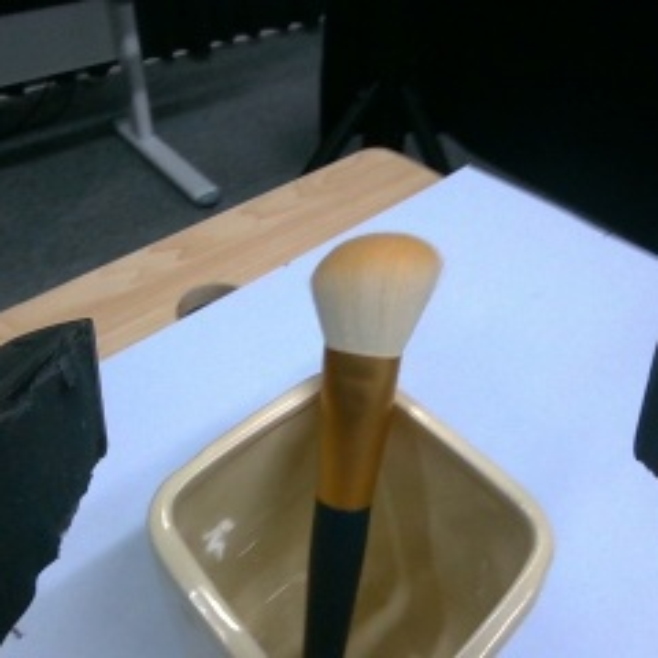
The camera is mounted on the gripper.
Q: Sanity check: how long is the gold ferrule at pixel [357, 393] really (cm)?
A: 4.4
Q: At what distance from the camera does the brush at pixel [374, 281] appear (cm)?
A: 15.3
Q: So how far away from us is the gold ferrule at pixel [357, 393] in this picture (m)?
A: 0.163
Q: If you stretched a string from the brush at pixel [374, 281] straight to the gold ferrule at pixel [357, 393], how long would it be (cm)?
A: 3.2
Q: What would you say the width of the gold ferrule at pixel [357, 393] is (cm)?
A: 2.0
